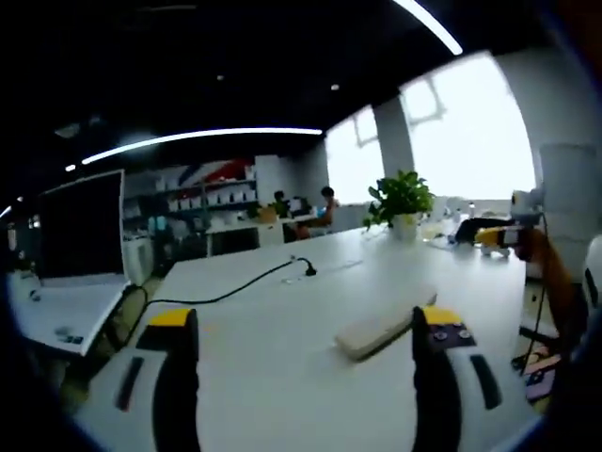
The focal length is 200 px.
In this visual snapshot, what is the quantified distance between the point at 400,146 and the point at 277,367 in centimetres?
316.3

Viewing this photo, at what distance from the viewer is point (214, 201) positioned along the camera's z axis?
4647 mm

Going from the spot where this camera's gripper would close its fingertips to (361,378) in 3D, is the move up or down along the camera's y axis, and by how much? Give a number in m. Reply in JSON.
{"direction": "down", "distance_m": 0.152}

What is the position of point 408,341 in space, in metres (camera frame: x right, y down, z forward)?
(0.163, 0.188, 0.243)

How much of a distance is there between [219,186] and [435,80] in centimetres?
515.5

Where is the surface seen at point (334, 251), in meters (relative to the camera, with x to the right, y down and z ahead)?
(0.128, 0.129, 0.896)

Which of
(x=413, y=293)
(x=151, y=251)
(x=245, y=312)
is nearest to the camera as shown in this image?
(x=413, y=293)

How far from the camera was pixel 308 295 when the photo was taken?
1.582ft

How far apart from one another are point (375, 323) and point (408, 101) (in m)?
3.209

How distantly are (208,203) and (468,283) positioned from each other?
5.171m

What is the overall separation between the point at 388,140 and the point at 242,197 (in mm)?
3776

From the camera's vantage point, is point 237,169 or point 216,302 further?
point 237,169

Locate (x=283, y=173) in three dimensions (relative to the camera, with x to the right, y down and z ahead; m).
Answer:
(-0.664, -1.441, 5.516)

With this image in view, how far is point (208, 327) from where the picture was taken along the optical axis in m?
0.335

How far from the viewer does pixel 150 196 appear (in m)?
3.832

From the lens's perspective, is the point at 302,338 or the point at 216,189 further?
the point at 216,189

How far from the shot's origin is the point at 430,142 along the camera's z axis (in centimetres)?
218.4

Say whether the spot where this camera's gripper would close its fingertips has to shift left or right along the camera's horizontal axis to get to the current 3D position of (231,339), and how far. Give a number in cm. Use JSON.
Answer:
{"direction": "left", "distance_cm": 13.6}

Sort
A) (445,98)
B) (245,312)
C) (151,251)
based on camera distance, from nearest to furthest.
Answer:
(245,312) → (445,98) → (151,251)

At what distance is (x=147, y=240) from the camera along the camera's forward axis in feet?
9.276

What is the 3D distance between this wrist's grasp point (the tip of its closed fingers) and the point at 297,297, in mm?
376

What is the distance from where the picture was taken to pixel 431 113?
2021 mm

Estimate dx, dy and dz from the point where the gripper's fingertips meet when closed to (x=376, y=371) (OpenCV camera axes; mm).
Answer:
(97, 148, 74)

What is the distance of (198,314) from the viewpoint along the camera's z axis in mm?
385

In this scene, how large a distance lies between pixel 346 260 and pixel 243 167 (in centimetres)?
501.0

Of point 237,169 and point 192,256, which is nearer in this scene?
point 192,256

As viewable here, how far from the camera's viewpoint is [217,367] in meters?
0.220
